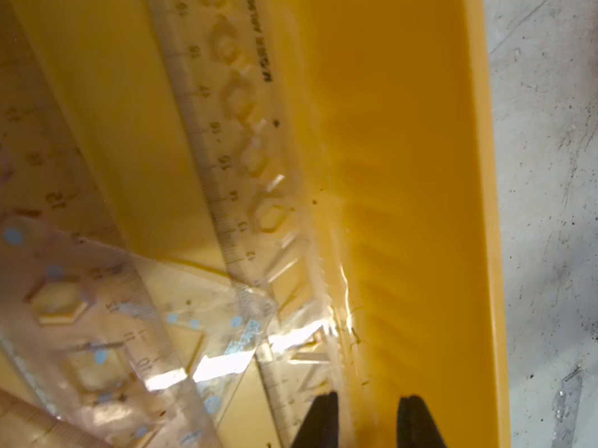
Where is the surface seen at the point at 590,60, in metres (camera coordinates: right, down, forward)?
(0.170, -0.090, 0.189)

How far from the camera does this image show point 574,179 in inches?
8.25

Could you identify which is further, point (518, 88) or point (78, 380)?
point (518, 88)

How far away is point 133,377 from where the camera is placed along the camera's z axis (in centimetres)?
13.5

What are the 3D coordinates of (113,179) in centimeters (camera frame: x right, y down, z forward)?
(-5.0, -1.2, 11.7)

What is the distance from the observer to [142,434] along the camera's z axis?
141mm

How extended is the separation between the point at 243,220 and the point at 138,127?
0.040 m

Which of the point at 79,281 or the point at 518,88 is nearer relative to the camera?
the point at 79,281

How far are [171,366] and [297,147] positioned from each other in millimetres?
80

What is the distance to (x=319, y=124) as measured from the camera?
5.08 inches

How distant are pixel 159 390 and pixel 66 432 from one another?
0.025 meters

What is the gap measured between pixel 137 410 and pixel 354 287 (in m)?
0.082

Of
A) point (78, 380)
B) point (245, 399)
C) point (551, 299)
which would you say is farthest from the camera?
point (551, 299)

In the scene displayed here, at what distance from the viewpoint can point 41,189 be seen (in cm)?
11.2

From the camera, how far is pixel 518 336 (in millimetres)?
223

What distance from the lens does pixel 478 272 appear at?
0.101 m

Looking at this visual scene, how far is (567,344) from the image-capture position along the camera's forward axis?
0.842 feet

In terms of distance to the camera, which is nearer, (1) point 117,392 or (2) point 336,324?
(1) point 117,392

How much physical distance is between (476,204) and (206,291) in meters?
0.091

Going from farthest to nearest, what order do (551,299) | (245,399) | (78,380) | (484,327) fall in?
(551,299)
(245,399)
(78,380)
(484,327)

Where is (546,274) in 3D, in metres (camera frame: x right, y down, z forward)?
(0.161, 0.032, 0.222)

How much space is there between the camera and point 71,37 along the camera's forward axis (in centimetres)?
10.4

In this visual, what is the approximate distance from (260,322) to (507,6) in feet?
0.550
